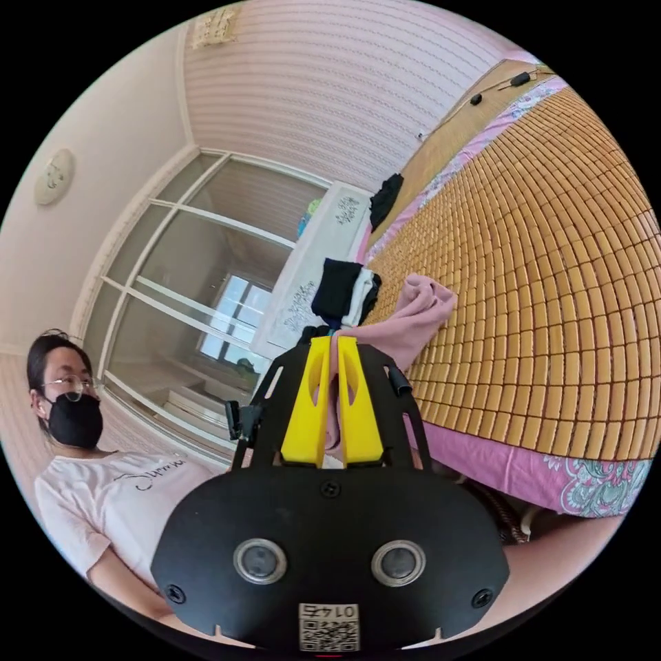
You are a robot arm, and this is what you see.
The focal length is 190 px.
Please identify which of pixel (297, 312) and pixel (429, 346) is nearest the camera.
A: pixel (429, 346)
B: pixel (297, 312)
Answer: A
Tell me the distance from the viewpoint to pixel (464, 204).
A: 0.25 metres
B: 0.39 metres
C: 0.16 metres
Answer: B
Would you say pixel (441, 220) or pixel (332, 250) is farther from the camera?
A: pixel (332, 250)
B: pixel (441, 220)
Answer: A
